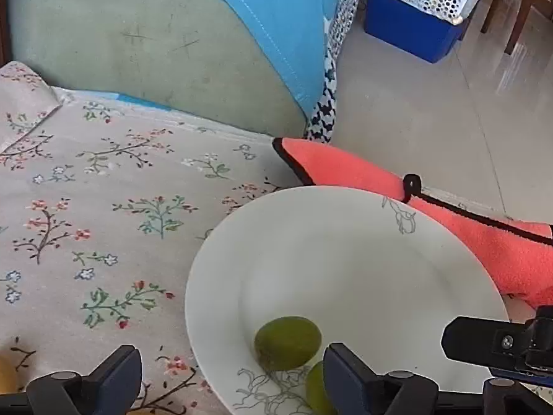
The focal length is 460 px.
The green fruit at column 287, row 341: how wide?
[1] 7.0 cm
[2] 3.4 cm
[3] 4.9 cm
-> [2] 3.4 cm
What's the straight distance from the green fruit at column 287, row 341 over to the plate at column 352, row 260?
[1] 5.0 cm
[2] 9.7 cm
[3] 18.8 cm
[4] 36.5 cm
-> [2] 9.7 cm
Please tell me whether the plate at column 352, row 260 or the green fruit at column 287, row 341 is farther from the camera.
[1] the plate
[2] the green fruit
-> [1] the plate
